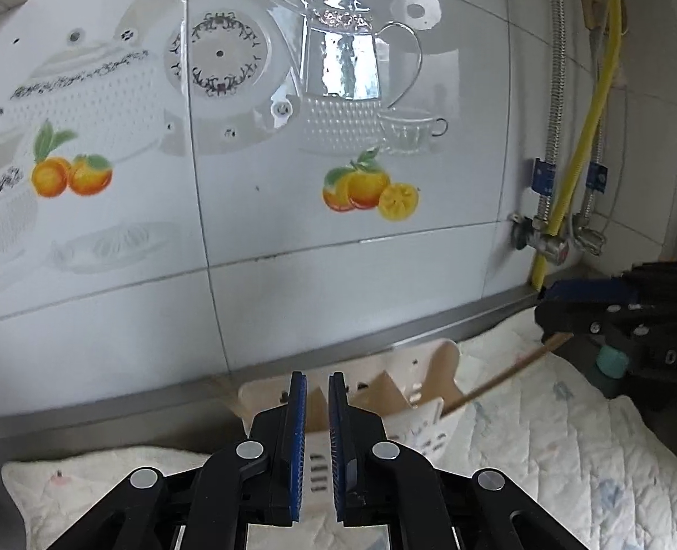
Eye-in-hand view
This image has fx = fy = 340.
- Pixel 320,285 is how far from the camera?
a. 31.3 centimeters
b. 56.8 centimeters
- a. 31.3 centimeters
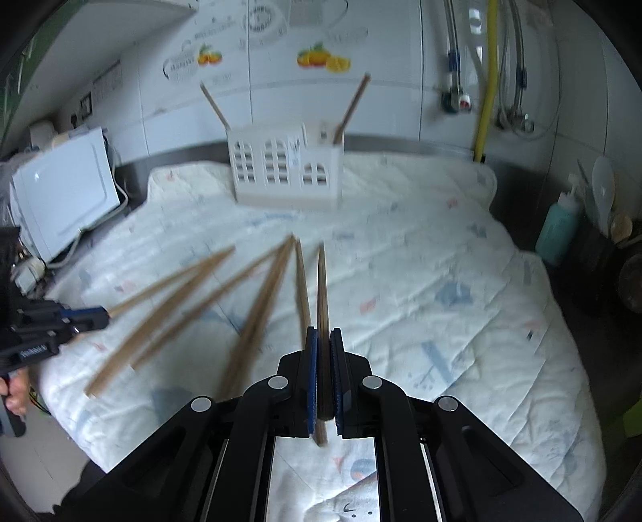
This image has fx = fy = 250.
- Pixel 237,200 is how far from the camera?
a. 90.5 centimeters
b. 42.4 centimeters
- b. 42.4 centimeters
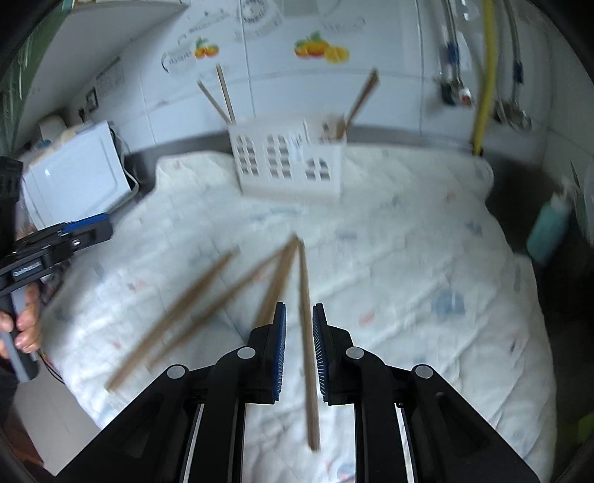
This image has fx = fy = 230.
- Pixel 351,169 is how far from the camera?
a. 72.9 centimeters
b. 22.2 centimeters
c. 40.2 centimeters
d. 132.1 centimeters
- c. 40.2 centimeters
